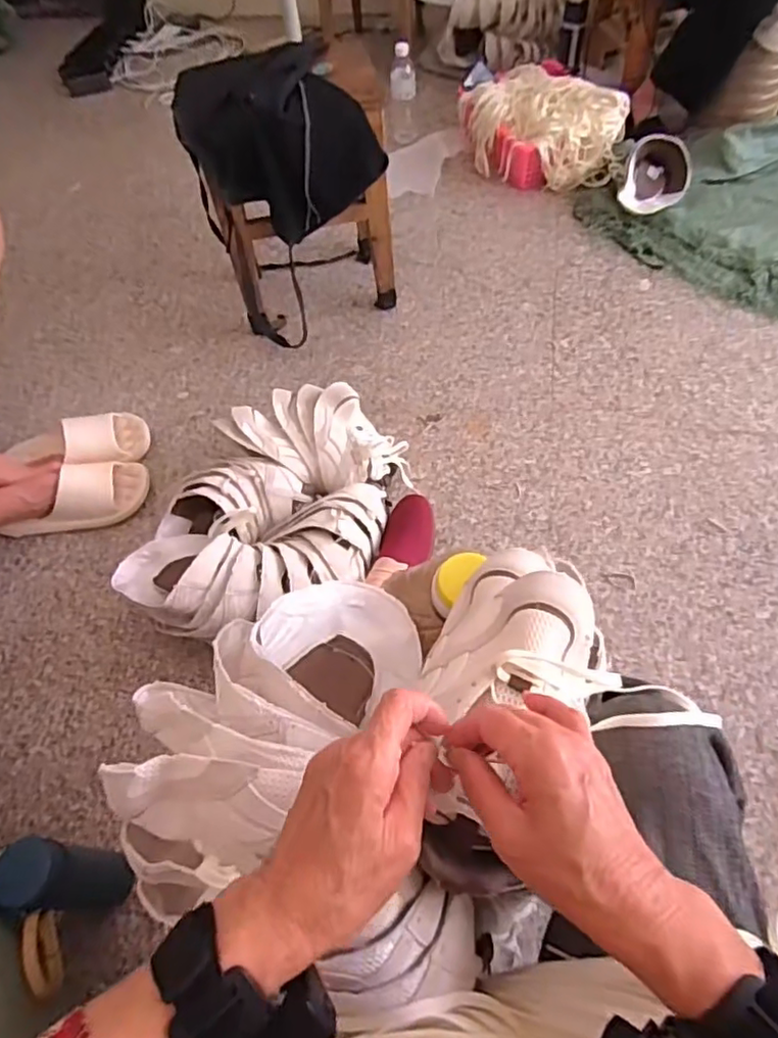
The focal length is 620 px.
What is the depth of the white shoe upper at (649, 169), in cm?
139.6
